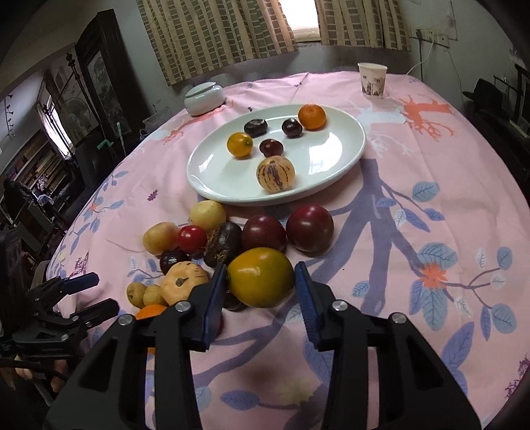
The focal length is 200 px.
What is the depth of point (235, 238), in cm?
17.3
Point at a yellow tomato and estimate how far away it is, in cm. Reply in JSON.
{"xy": [239, 144], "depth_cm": 27.8}
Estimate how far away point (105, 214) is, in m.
0.33
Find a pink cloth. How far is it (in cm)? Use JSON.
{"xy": [414, 172], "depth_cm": 19.7}
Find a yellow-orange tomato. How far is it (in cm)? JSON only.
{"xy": [261, 277], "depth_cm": 10.6}
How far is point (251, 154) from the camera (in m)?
0.30
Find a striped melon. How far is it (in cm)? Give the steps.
Location: (276, 174)
Opposite edges: (257, 179), (294, 169)
Size in pixels = √((294 − 257)² + (179 − 169)²) = 38 px
Real size ≈ 4.1 cm
Distance = focal length × real size / size in pixels = 200 × 4.1 / 38 = 21.6 cm
